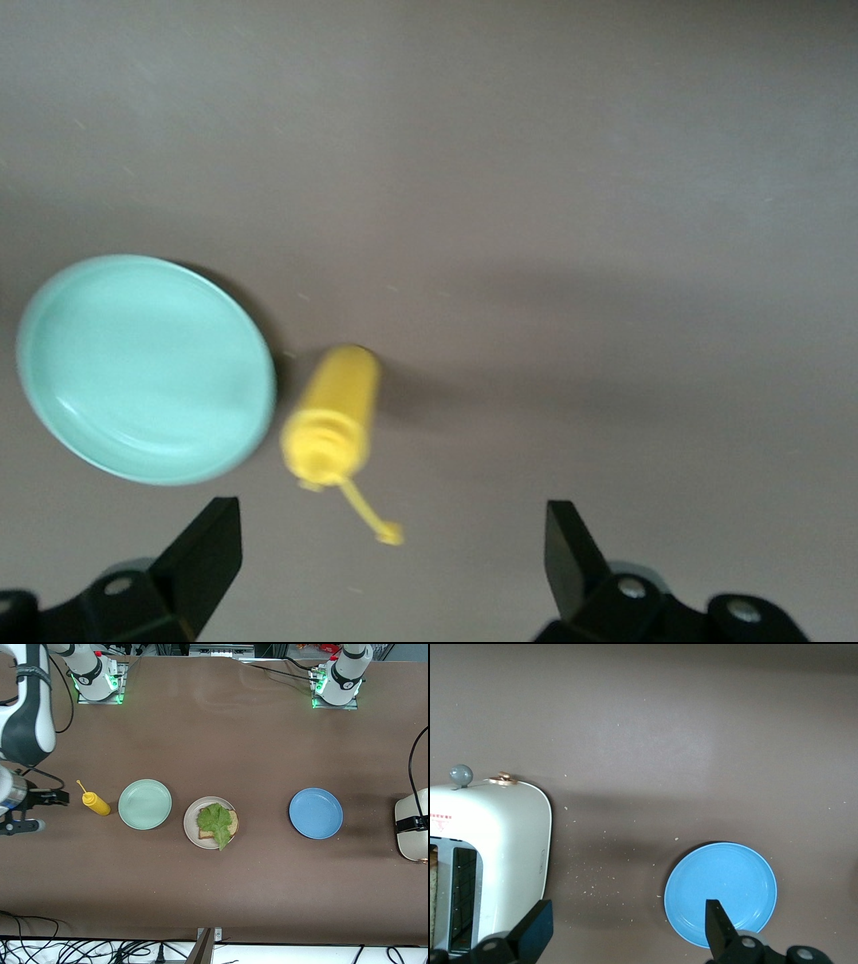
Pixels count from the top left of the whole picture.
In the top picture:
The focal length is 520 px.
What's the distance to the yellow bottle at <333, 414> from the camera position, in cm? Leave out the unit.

31.4

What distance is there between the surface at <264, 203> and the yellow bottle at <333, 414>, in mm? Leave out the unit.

193

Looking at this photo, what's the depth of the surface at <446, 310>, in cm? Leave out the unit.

43.9

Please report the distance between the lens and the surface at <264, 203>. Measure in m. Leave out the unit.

0.410

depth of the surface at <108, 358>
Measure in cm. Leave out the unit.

43.5

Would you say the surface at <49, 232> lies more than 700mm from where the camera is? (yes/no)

No

